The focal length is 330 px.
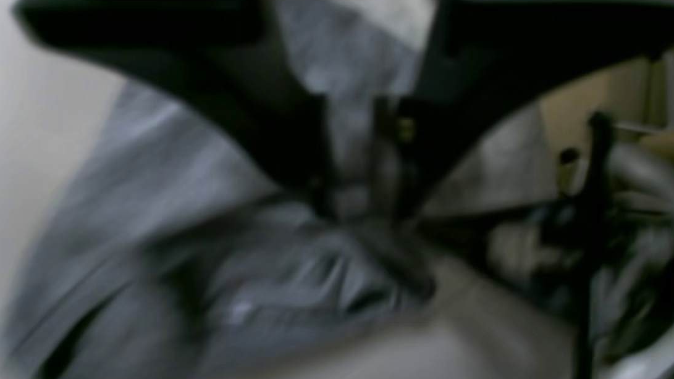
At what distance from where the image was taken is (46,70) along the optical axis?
0.590 ft

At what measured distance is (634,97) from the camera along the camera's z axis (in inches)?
52.10

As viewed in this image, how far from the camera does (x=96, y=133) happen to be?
0.637 ft

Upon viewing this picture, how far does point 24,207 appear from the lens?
19.0cm

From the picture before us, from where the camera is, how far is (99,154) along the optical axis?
0.195 m

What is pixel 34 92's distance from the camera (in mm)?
181

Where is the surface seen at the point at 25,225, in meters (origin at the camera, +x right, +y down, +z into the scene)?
(-0.171, 0.020, 0.192)

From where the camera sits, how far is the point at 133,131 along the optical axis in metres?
0.196

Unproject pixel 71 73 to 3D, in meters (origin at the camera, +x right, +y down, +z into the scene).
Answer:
(-0.140, -0.062, 0.184)

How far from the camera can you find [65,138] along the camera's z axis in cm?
19.0

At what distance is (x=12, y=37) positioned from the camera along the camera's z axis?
0.562 feet

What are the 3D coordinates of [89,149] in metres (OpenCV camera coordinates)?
(-0.137, -0.022, 0.195)
